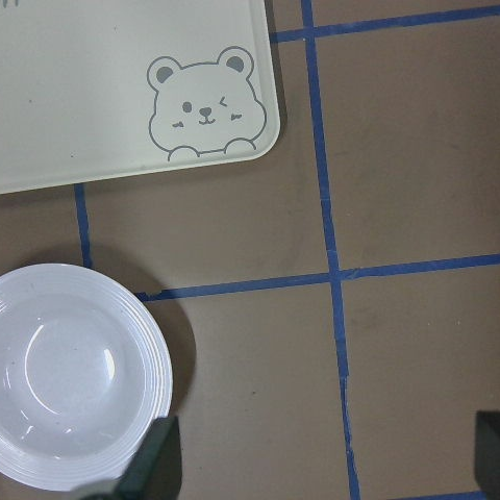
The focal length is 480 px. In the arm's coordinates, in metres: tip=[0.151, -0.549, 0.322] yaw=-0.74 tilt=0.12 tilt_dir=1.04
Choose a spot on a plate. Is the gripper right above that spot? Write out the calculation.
Plate: at (63, 377)
Going straight down, the gripper lands at: (310, 309)
Offset right in the picture ≈ -0.254 m
Offset up in the picture ≈ -0.064 m
Picture right, in the arm's axes = (cos(yaw), sin(yaw)) = (cos(-0.74), sin(-0.74)) = (0.738, -0.674)
Picture up, in the arm's axes = (-sin(yaw), cos(yaw)) = (0.674, 0.738)
Move = offset right × picture right + offset up × picture up = -0.254 × (0.738, -0.674) + (-0.064) × (0.674, 0.738) = (-0.231, 0.124) m
Goal = tip + move = (0.151, -0.549) + (-0.231, 0.124) = (-0.080, -0.425) m
Length of the move = √((-0.231)² + 0.124²) = 0.262 m
Lined up (within 0.02 m)? 0.262 ≥ 0.02, so no
